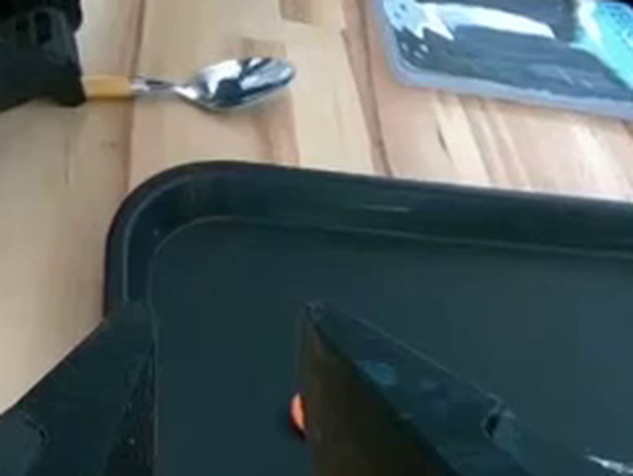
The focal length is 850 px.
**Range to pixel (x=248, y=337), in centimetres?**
38.0 centimetres

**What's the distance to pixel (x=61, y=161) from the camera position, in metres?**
0.420 metres

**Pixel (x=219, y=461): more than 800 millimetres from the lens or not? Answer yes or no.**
no

